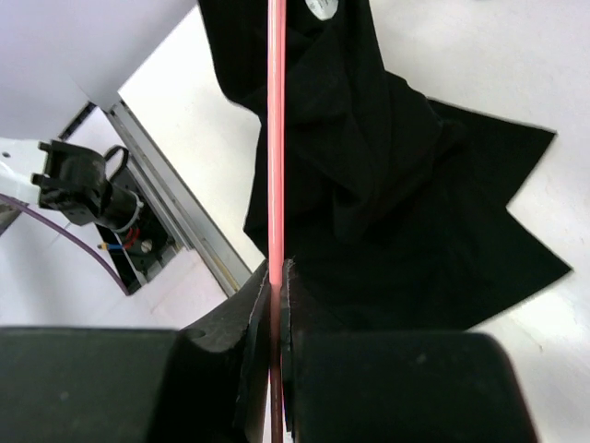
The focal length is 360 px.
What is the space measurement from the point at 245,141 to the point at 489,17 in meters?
0.336

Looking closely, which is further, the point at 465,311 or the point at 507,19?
the point at 507,19

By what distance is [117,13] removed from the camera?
2.143ft

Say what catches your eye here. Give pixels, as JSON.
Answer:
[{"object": "wire", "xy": [277, 139]}]

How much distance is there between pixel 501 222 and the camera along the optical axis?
336 millimetres

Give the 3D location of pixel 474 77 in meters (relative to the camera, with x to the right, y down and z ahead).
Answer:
(0.200, -0.167, 0.400)

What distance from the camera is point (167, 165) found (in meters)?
0.579

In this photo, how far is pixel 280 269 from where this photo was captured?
0.123 m

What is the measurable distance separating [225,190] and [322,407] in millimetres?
484

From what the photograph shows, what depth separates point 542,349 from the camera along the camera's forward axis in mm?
293

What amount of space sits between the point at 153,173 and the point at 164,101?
138 mm

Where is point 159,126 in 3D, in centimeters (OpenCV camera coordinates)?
(-23.0, -17.0, 61.2)

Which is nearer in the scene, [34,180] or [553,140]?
[553,140]

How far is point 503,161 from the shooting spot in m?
0.354

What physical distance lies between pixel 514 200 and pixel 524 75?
14.3 cm

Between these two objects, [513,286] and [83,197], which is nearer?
[513,286]

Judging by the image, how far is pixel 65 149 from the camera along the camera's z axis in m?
0.442

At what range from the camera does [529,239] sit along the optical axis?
0.322 metres
